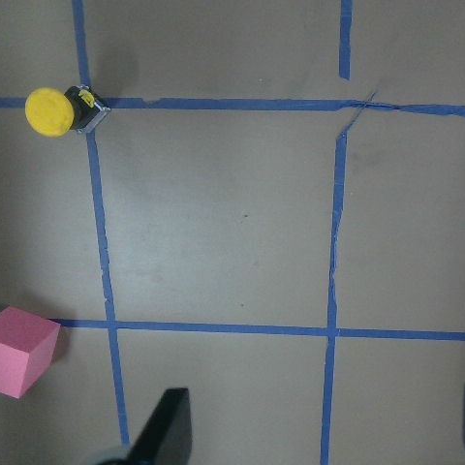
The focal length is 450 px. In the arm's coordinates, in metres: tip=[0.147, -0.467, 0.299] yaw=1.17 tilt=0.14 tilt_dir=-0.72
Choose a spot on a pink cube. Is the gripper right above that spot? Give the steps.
Pink cube: pixel (15, 339)
Where the gripper would land: (317, 222)
Gap right in the image ≈ -0.309 m
Gap up in the image ≈ -0.110 m
Image right, in the arm's axes = (cos(yaw), sin(yaw)) = (cos(1.17), sin(1.17)) = (0.390, 0.921)
Image up, in the arm's axes = (-sin(yaw), cos(yaw)) = (-0.921, 0.390)
Move = gap right × image right + gap up × image up = -0.309 × (0.390, 0.921) + (-0.110) × (-0.921, 0.390) = (-0.019, -0.327) m
Target = tip + move = (0.147, -0.467) + (-0.019, -0.327) = (0.128, -0.794) m
Length of the move = √((-0.019)² + (-0.327)²) = 0.328 m
Lined up (within 0.02 m)? 0.328 ≥ 0.02, so no
